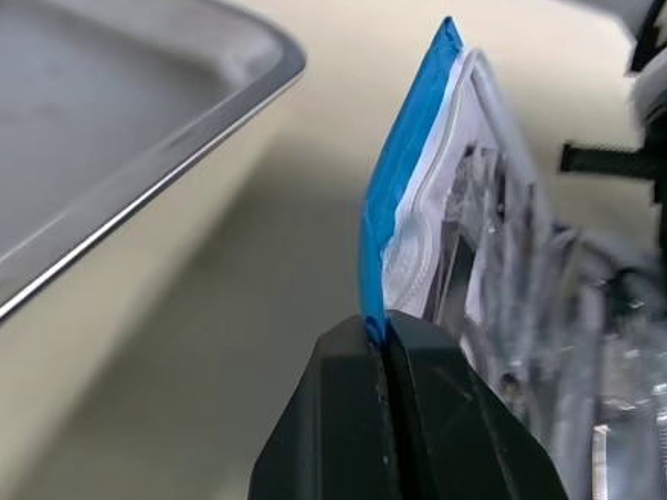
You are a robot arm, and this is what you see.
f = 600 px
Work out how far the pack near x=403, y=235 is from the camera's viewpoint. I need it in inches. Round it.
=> 5 inches
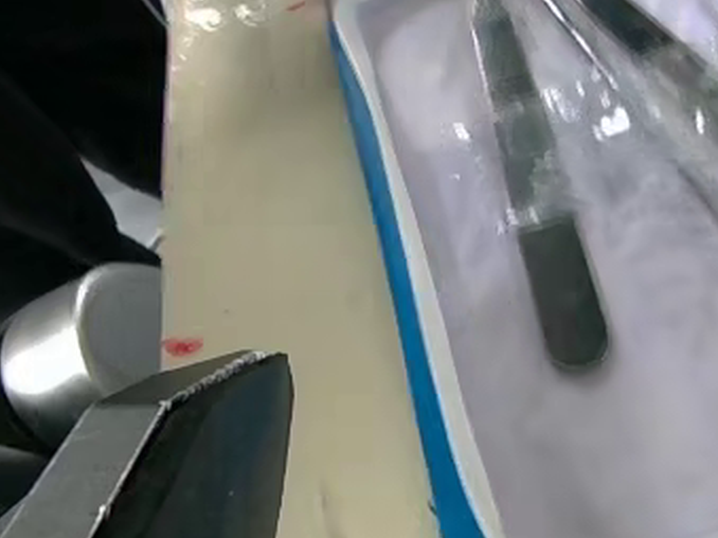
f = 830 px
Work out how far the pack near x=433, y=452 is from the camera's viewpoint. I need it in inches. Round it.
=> 5 inches
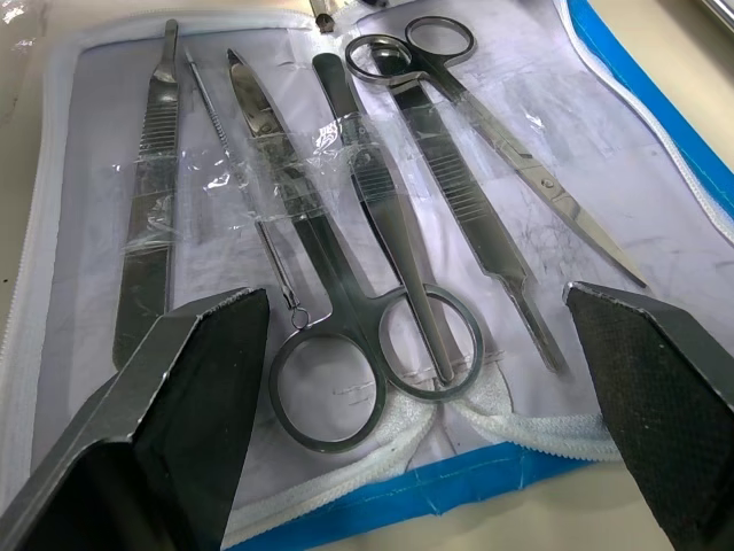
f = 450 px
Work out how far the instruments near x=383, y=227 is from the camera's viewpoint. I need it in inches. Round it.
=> 4 inches
